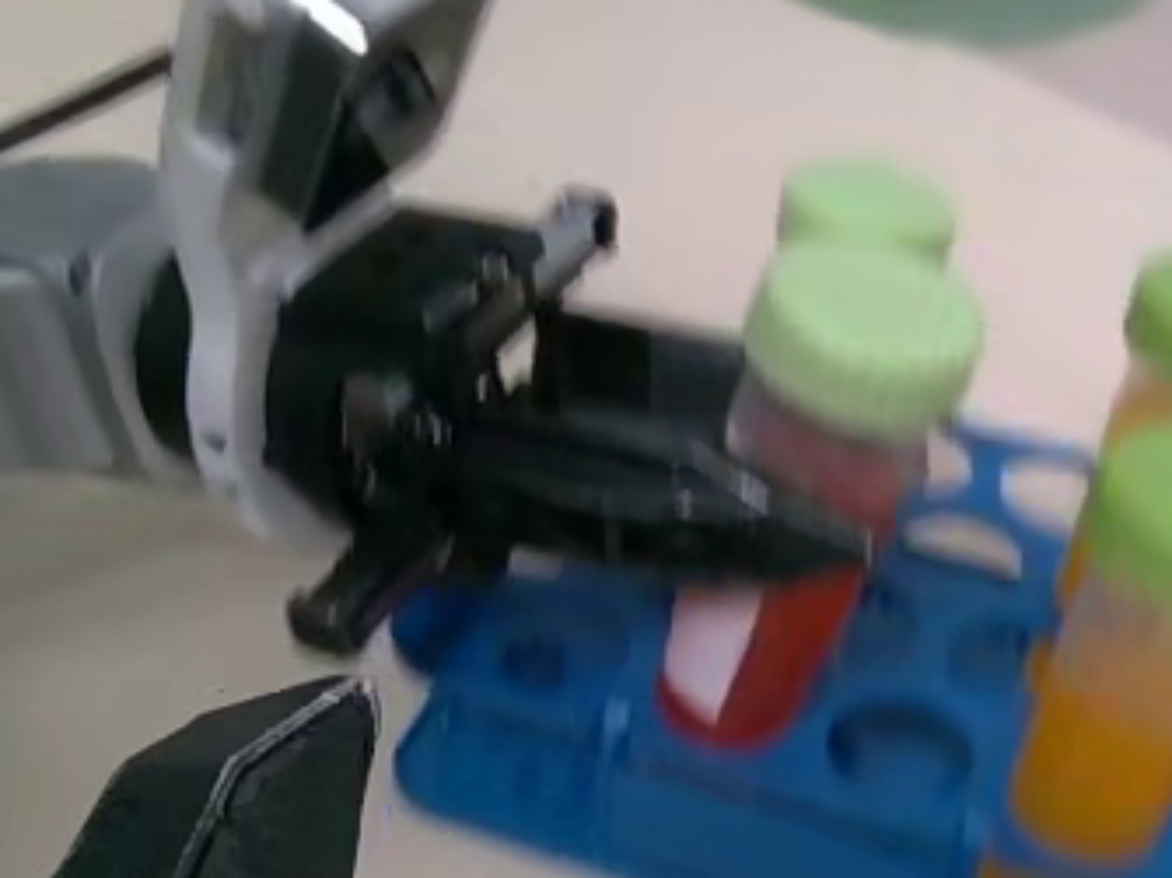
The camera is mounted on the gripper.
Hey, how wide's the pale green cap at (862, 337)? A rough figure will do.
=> The width across the pale green cap at (862, 337) works out to 4 centimetres.
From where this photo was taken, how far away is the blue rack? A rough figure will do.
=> The depth at the blue rack is 25 centimetres.
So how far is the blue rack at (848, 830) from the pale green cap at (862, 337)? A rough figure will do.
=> From the blue rack at (848, 830) to the pale green cap at (862, 337) it is 9 centimetres.
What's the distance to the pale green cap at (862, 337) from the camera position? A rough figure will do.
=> In camera coordinates, the pale green cap at (862, 337) has a depth of 21 centimetres.
